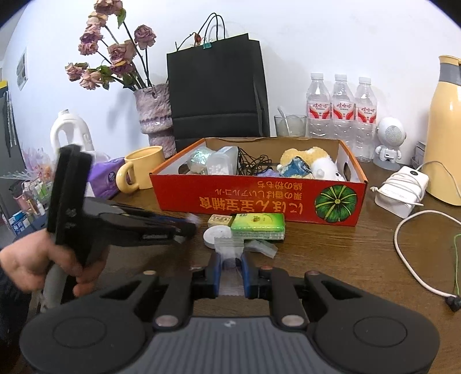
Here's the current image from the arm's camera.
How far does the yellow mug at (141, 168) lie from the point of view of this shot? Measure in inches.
17.3 in
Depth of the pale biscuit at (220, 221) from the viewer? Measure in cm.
30.4 cm
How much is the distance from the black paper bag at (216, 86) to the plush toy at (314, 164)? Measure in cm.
30.8 cm
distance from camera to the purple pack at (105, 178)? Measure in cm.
41.9 cm
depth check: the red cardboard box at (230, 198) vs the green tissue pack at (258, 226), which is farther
the red cardboard box
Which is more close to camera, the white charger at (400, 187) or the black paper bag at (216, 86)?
the white charger
